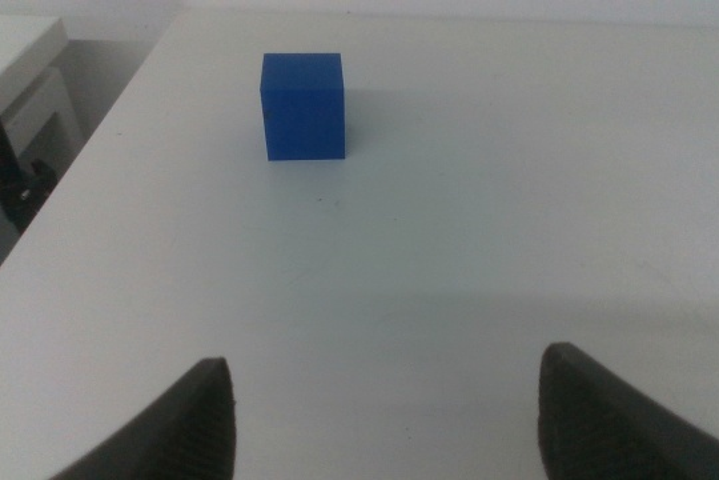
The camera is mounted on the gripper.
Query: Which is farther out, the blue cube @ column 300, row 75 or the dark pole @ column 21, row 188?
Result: The dark pole is the more distant one.
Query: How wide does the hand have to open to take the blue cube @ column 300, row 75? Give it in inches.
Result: roughly 1.9in
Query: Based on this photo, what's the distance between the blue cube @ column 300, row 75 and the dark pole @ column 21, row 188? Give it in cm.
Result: It comes to 24.4cm.
